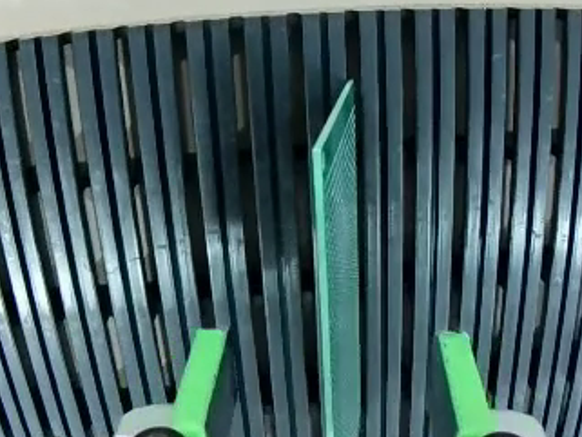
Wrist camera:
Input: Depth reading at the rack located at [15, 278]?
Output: About 192 mm.
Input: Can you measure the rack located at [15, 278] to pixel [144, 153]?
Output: About 60 mm.
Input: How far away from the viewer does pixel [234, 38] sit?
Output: About 177 mm.
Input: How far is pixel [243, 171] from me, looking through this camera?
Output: About 191 mm.
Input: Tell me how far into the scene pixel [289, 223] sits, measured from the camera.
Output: About 195 mm.
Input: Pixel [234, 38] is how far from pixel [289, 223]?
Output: About 57 mm.
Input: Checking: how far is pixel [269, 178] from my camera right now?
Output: About 188 mm.
